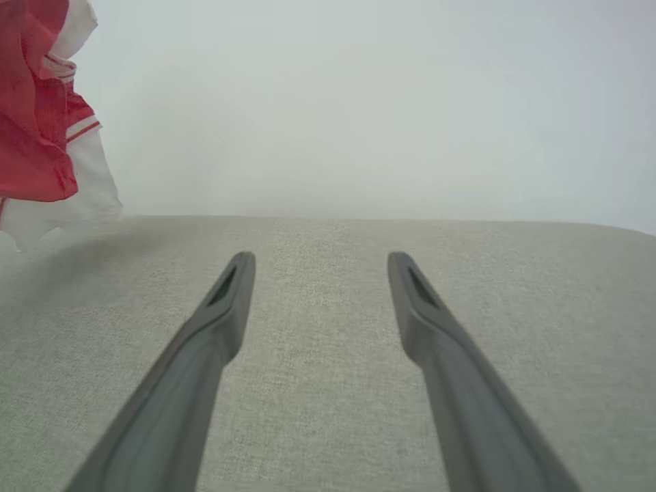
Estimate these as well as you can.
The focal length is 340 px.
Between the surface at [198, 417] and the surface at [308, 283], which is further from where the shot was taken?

The surface at [308, 283].

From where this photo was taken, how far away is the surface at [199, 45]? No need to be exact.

Estimated at 19 inches.

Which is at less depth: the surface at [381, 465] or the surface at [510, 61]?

Closer: the surface at [381, 465]

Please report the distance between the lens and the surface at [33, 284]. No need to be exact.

Looks like 13 inches.

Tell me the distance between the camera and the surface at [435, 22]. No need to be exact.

About 18 inches.

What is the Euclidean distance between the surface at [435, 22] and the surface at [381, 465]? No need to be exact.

My estimate is 20 inches.

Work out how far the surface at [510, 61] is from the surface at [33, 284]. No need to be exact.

My estimate is 26 inches.

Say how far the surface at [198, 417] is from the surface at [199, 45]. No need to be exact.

roughly 23 inches

